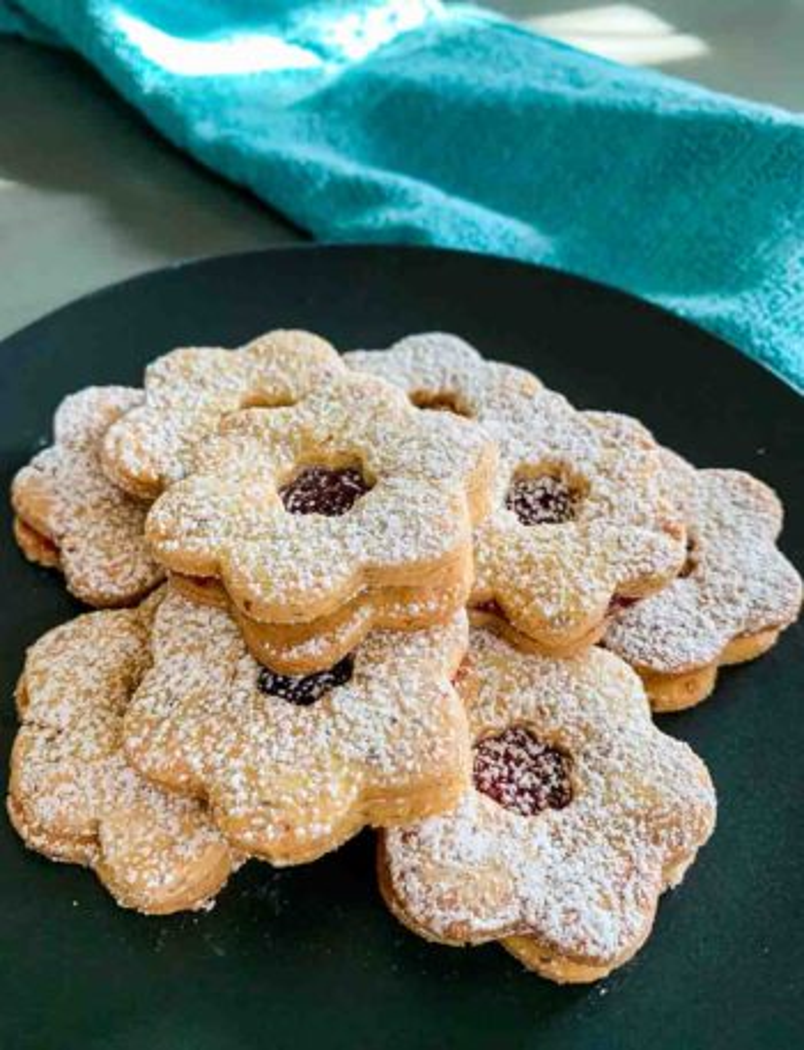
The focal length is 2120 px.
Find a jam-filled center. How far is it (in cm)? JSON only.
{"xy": [522, 773], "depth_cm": 36.8}
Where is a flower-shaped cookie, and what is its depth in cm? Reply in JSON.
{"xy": [554, 816], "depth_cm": 35.9}
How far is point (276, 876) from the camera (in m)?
0.363
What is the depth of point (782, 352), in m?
0.469
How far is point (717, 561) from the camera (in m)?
0.402
